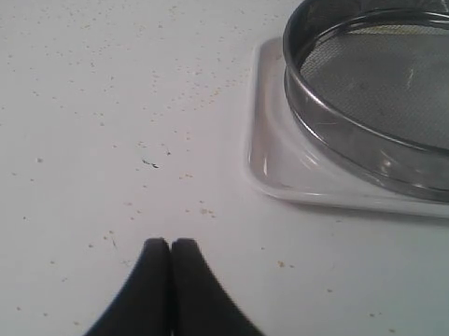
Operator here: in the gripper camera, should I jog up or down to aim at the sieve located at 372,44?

Up

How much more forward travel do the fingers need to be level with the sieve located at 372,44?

Roughly 12 inches

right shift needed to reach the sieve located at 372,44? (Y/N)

Y

